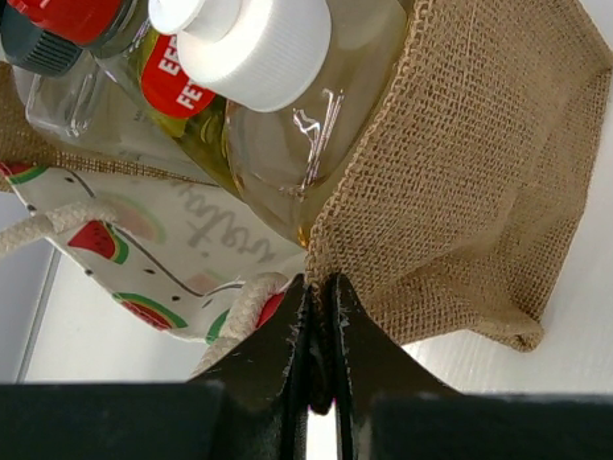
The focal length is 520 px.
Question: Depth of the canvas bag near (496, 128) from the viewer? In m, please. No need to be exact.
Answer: 0.14 meters

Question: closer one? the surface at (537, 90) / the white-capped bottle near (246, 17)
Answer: The white-capped bottle near (246, 17)

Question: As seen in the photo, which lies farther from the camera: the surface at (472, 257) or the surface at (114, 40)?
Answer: The surface at (472, 257)

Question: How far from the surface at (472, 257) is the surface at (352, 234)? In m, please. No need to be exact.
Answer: 0.07 meters

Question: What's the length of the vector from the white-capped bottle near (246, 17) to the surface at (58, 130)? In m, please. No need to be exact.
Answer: 0.11 meters

